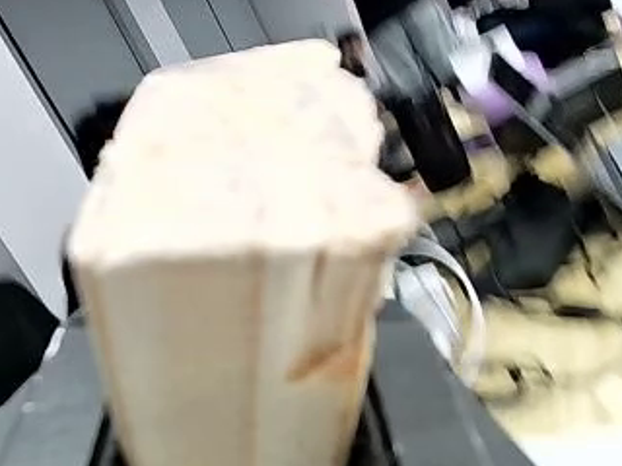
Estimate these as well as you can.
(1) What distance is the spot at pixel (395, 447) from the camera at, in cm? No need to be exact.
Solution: 6 cm.
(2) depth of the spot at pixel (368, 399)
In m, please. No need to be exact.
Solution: 0.07 m.
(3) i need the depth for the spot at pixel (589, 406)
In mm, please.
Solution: 463 mm.
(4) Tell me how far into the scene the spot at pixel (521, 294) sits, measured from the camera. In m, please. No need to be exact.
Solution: 0.64 m.
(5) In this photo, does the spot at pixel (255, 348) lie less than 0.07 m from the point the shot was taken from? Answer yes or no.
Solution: Yes.
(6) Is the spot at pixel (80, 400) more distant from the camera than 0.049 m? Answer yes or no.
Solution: Yes.
